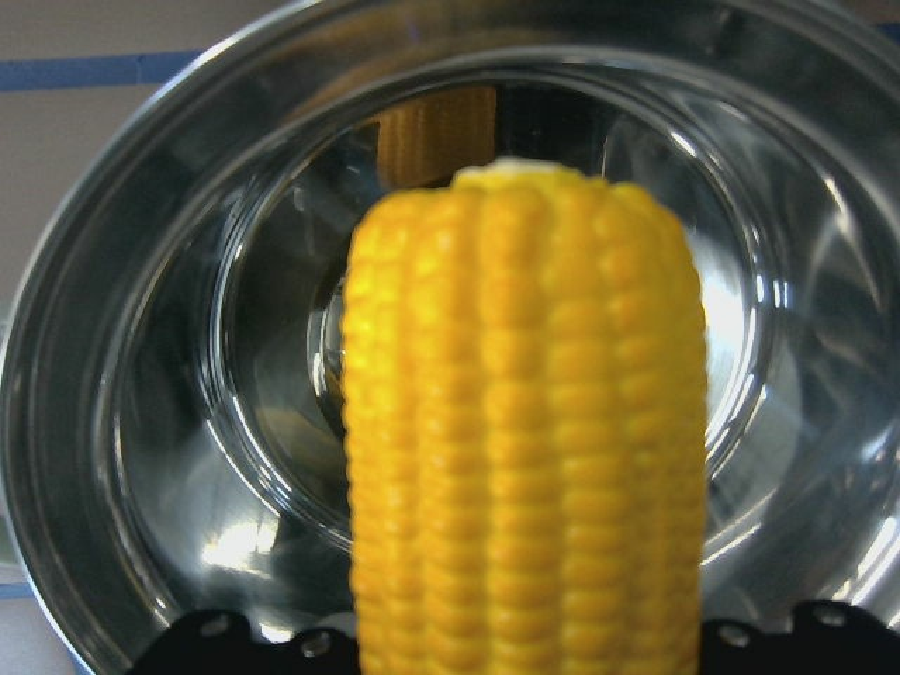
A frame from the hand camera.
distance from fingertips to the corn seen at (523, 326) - 0.098 meters
